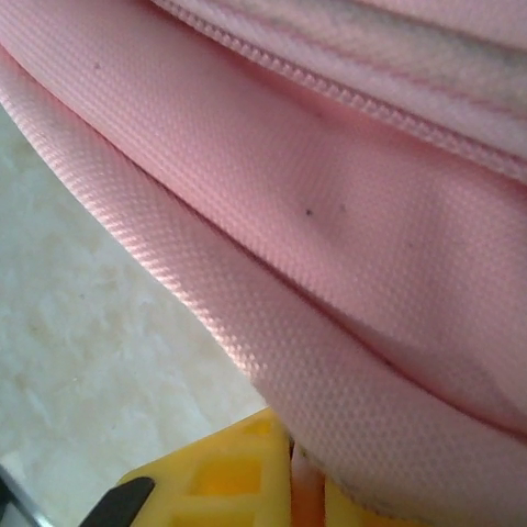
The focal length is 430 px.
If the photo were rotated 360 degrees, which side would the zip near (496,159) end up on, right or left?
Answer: right
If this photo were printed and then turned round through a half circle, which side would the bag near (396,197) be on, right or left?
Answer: left
